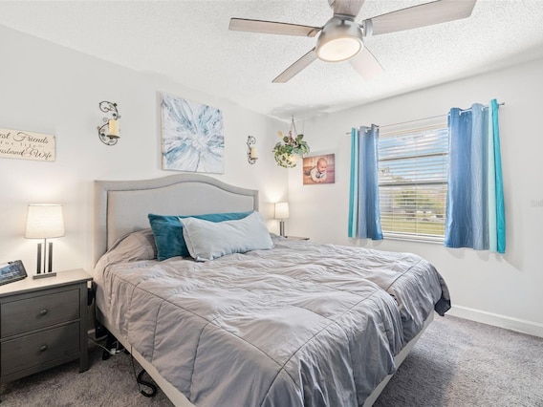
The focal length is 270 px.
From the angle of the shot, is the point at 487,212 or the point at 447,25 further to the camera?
the point at 487,212

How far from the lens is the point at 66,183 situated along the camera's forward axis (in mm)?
2172

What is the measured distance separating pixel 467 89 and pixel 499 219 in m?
1.37

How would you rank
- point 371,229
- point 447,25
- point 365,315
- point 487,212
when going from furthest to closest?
1. point 371,229
2. point 487,212
3. point 447,25
4. point 365,315

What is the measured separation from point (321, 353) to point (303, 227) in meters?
3.36

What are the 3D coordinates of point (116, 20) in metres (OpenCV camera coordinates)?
(-1.10, -1.30, 1.88)

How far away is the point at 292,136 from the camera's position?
4262mm

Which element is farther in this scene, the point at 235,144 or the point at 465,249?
the point at 235,144

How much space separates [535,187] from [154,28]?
353 cm

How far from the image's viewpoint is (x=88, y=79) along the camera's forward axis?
7.58 feet

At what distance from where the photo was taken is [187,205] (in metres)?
2.88

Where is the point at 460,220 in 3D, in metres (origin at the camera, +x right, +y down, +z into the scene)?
(1.95, 0.17, 2.92)

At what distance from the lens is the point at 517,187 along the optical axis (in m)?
2.70

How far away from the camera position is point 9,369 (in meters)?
1.57

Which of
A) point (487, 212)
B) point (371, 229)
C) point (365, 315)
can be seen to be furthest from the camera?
point (371, 229)

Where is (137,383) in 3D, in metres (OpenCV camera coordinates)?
(-0.88, 1.18, 1.74)

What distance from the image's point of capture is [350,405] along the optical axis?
0.99m

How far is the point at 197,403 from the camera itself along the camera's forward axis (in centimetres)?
101

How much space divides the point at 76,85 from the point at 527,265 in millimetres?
4347

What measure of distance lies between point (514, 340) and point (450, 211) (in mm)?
1233

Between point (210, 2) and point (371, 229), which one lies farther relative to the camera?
point (371, 229)

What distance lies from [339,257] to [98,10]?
97.5 inches

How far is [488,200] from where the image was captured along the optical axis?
2.76 meters
